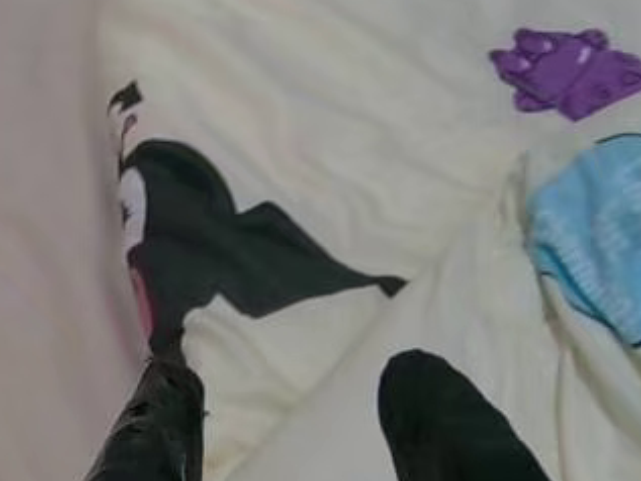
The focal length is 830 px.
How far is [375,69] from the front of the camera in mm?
315

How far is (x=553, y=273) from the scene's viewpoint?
218mm

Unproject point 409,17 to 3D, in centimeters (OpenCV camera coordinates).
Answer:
(3.4, -8.6, 33.6)

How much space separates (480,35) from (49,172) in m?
0.175

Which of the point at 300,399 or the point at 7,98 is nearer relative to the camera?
the point at 300,399

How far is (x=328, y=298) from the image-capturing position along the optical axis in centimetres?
24.8

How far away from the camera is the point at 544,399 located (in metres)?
0.201

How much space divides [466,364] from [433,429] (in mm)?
121

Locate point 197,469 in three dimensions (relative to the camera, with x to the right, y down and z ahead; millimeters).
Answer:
(-14, 26, 91)

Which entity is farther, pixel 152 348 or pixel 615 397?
pixel 152 348

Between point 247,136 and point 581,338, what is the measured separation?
0.133 meters

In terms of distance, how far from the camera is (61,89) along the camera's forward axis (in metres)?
0.346

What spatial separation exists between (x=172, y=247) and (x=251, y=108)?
0.066m

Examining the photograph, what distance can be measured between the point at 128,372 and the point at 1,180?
10.7 cm

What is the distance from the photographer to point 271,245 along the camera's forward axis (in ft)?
0.856

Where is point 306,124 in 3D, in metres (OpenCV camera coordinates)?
(-0.005, -0.040, 0.295)

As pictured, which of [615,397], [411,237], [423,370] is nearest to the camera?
[423,370]

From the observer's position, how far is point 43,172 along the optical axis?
1.041ft

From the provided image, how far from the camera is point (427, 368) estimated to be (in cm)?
10.0

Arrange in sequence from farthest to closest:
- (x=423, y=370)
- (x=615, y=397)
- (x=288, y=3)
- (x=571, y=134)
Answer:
(x=288, y=3) → (x=571, y=134) → (x=615, y=397) → (x=423, y=370)

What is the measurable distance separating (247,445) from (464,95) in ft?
0.523

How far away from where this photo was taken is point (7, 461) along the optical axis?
24.4 cm

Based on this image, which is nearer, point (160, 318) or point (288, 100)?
point (160, 318)
